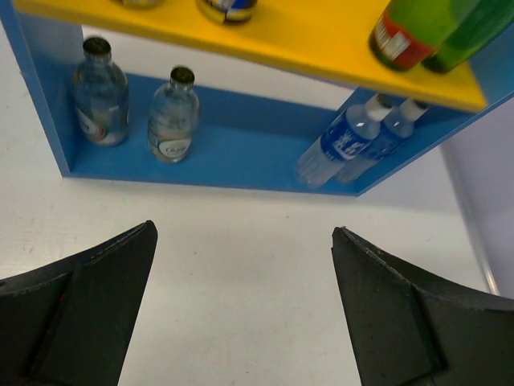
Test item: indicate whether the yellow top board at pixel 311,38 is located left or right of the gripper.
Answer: Right
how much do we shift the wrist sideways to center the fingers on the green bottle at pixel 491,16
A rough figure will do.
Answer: 0.23 m to the right
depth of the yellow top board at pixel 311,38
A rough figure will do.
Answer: 0.31 m
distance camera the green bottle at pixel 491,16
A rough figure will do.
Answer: 0.31 m
